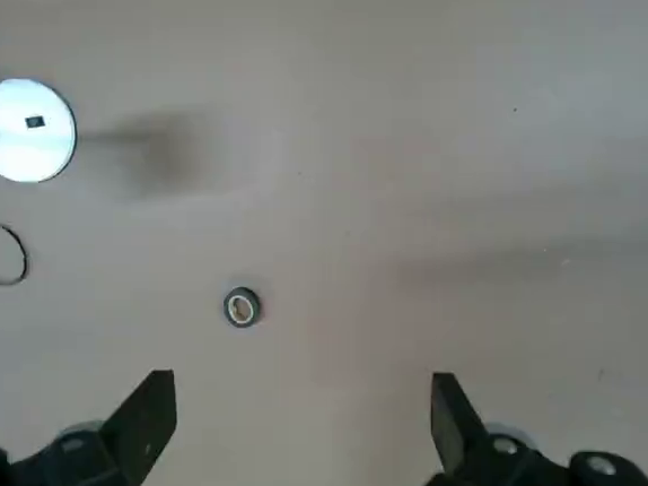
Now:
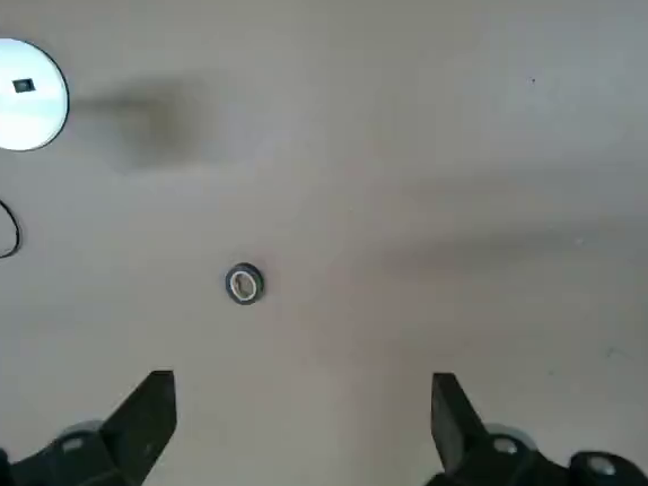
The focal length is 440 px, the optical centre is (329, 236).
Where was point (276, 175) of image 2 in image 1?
[271, 203]
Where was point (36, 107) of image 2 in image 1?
[46, 142]
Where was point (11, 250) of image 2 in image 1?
[19, 276]
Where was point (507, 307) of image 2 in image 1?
[497, 328]
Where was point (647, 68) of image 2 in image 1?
[621, 97]
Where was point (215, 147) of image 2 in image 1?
[213, 177]
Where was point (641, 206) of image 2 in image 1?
[624, 227]
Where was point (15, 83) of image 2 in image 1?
[27, 120]
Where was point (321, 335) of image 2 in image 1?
[316, 357]
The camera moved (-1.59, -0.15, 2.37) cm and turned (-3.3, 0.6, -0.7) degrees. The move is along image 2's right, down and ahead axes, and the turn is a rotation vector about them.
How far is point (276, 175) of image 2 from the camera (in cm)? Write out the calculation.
In image 1: (271, 203)
Lens distortion: small
With the camera's turn undone = (271, 203) rotated by (3.3, -0.6, 0.7) degrees = (267, 177)
Shift in x = 267 − 276 = -9 px, too small to triangulate
Depth by eye ≈ 58.3 cm
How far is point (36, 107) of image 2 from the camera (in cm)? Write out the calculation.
In image 1: (46, 142)
Lens distortion: small
With the camera's turn undone = (46, 142) rotated by (3.3, -0.6, 0.7) degrees = (37, 111)
Shift in y = 111 − 107 = 4 px, too small to triangulate
Depth by eye ≈ 55.9 cm
